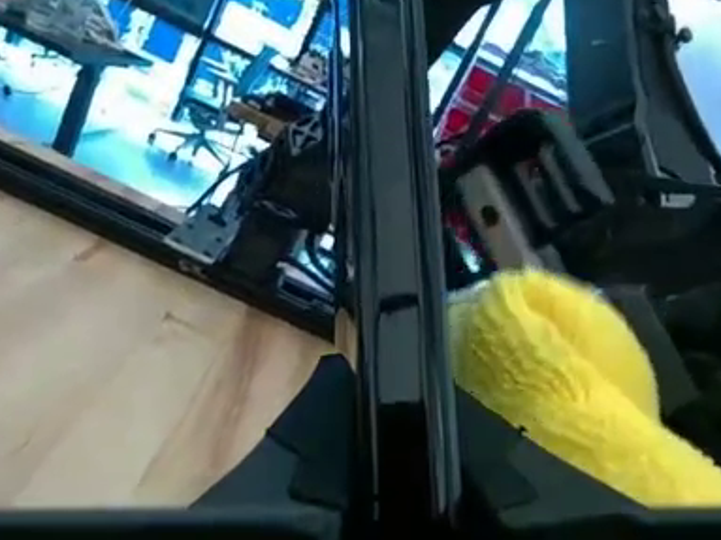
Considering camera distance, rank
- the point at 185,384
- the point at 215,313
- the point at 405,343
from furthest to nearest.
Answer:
the point at 215,313, the point at 185,384, the point at 405,343

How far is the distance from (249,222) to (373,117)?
51.1cm

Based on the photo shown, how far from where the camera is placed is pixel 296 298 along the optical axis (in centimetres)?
59.7

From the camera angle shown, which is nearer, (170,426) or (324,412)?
(324,412)

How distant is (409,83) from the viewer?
0.082 m

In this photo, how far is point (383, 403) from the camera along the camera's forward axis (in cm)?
7.0

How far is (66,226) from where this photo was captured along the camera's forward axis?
1.800 ft

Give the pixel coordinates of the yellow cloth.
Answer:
(558, 384)

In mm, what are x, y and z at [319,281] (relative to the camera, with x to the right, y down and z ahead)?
(-42, 11, 606)

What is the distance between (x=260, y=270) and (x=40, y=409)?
29.4 centimetres

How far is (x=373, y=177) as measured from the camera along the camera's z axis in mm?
78

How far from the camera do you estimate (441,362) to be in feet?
0.237

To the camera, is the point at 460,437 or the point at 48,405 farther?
the point at 48,405

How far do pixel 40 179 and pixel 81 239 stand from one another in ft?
0.278

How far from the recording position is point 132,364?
1.318ft

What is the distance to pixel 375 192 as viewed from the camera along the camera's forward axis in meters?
0.077

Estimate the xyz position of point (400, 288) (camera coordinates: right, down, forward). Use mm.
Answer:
(5, 2, 74)

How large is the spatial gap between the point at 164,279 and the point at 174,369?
15.0 centimetres
